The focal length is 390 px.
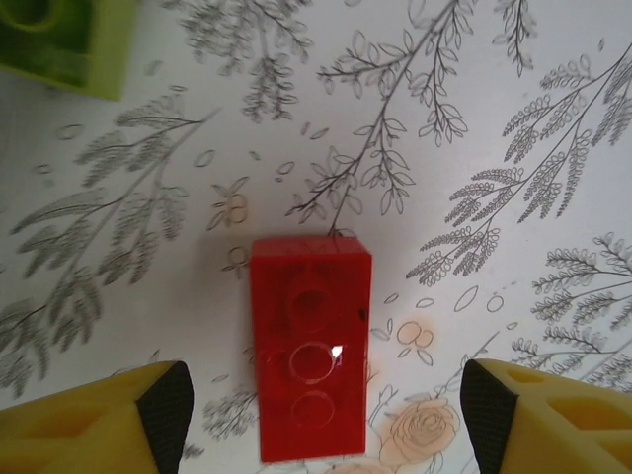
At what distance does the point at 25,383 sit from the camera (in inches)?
4.79

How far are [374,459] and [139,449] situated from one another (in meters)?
0.104

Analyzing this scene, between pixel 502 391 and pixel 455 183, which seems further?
pixel 455 183

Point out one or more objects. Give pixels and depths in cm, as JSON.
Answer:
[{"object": "desk", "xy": [513, 148], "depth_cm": 12.2}]

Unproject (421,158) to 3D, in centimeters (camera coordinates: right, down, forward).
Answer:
(3.1, -2.4, 11.9)

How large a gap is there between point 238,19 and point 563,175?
0.112 meters

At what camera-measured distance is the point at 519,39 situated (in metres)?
0.113

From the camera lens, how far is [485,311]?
13.5 cm

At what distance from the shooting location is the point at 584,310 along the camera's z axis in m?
0.140

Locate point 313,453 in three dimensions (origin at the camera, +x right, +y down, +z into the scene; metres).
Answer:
(-0.002, 0.064, 0.113)

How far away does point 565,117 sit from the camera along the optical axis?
0.121m

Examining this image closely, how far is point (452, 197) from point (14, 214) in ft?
0.430

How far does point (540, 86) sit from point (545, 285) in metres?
0.067

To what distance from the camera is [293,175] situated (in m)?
0.115

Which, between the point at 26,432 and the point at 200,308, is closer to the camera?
the point at 26,432

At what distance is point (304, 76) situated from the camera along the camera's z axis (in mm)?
109

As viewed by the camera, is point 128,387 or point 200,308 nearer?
point 128,387

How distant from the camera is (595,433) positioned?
5.8 centimetres
